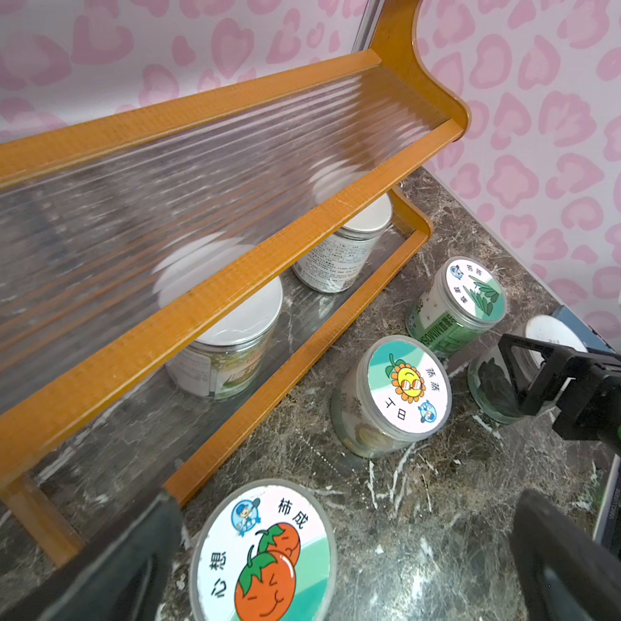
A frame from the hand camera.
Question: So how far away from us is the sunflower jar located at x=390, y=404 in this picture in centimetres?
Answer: around 27.5 centimetres

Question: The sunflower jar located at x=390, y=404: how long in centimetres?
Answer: around 11.3 centimetres

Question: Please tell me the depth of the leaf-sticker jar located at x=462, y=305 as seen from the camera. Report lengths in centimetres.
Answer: around 36.0 centimetres

